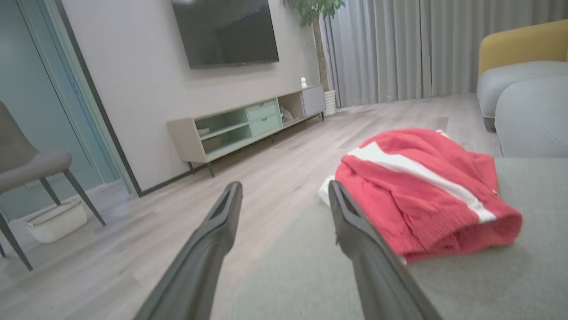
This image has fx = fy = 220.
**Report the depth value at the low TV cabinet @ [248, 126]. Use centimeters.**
about 211.2 cm

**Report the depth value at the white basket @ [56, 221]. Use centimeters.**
about 131.5 cm

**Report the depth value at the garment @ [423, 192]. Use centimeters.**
about 23.7 cm

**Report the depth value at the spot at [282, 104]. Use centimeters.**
about 288.2 cm

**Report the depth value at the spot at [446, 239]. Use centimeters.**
about 21.1 cm

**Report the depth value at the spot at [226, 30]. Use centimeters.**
about 214.8 cm

